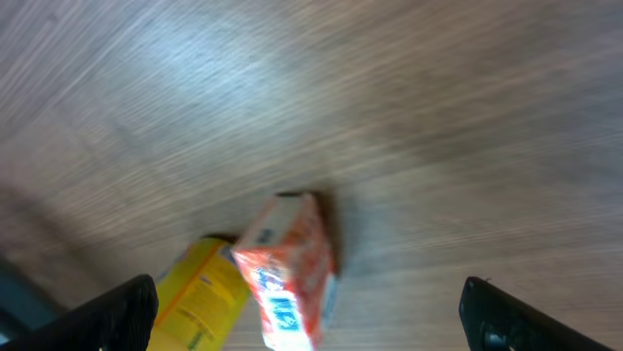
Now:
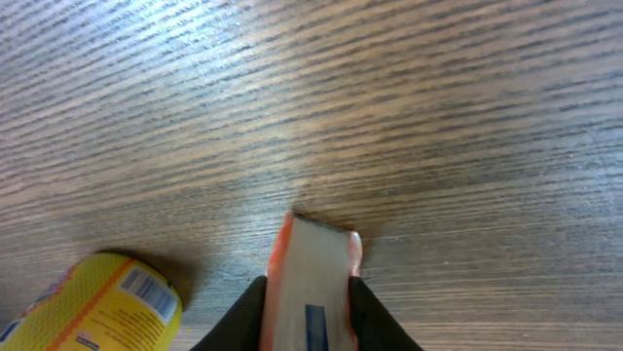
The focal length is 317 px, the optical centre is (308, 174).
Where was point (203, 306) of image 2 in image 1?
hidden
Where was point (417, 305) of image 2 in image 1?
[405, 257]
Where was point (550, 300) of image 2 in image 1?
[488, 244]
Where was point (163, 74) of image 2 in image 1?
[245, 125]
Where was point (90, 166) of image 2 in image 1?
[203, 180]
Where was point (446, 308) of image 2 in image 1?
[425, 258]
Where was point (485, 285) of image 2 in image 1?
[444, 237]
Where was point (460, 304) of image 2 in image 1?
[433, 254]
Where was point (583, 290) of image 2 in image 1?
[505, 234]
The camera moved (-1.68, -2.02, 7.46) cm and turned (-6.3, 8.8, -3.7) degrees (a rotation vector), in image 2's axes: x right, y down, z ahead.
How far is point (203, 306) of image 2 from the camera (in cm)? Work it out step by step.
Same point in image 1: hidden, so can't triangulate
Depth ≈ 15.2 cm
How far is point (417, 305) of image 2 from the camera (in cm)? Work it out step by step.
Same point in image 1: (405, 257)
Lens distortion: small
Without the rotation = (405, 257) rotated by (6.3, -8.8, 3.7) degrees = (348, 223)
Disparity in y = 223 - 305 = -82 px
Pixels from centre = 223 - 174 = 49 px
Depth = (focal length · move down - pixels from centre · move ahead) / disparity = (317 · (-2.02) - 49 · 7.46) / (-82) = (-640.34 - 365.54) / (-82) = -1005.88 / (-82) = 12.3 cm
